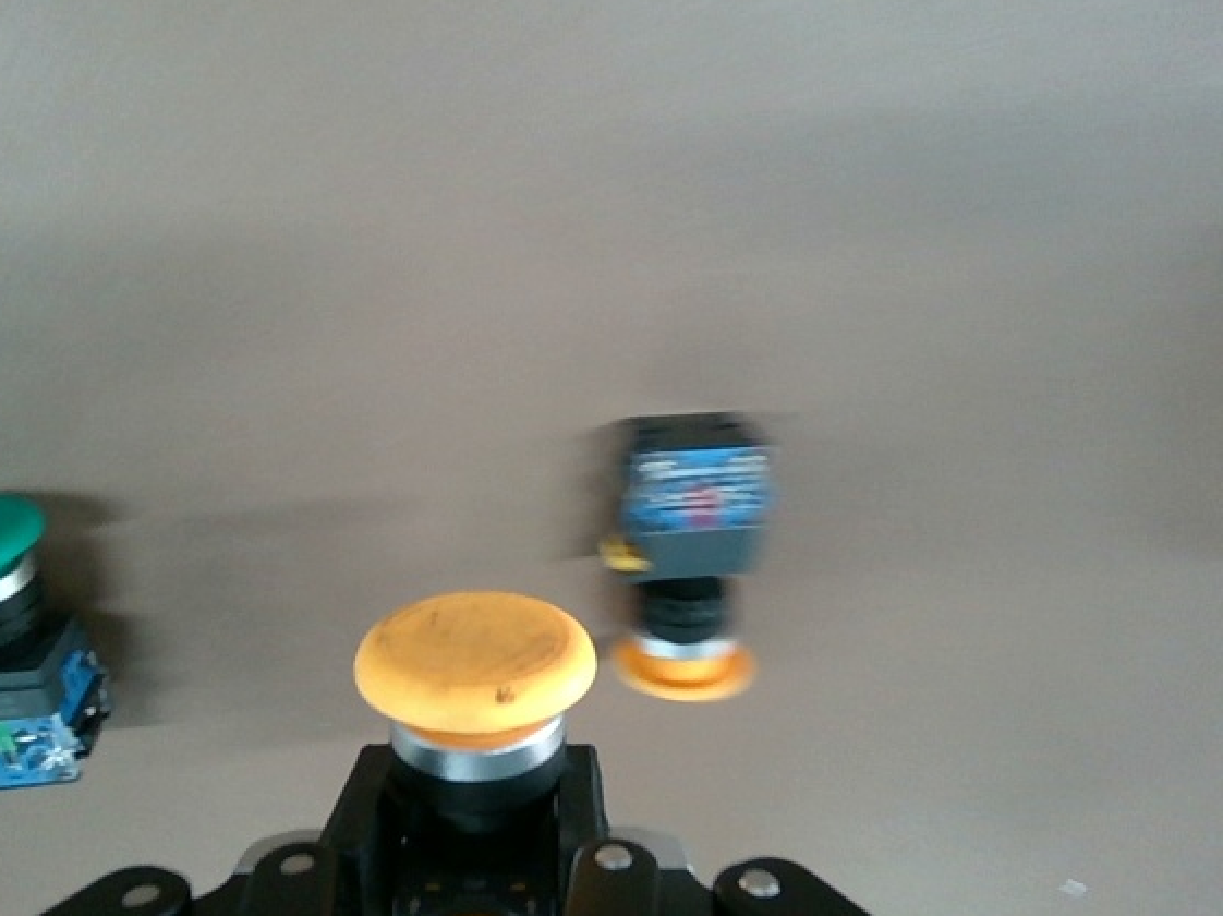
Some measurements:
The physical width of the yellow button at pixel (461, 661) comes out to 3.7 centimeters.
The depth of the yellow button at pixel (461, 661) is 12.9 centimeters.
